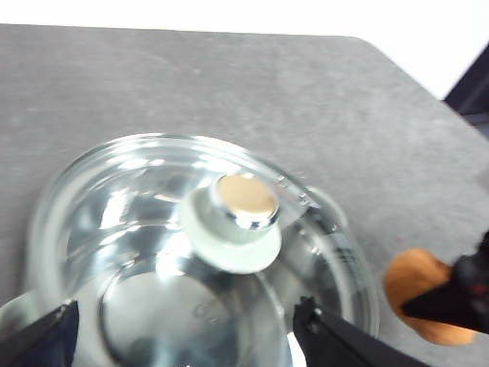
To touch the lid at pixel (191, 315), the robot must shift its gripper 3 millimeters right, 155 millimeters down and 245 millimeters forward.
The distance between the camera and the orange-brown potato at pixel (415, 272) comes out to 354 millimeters.
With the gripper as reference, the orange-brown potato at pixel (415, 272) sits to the right.
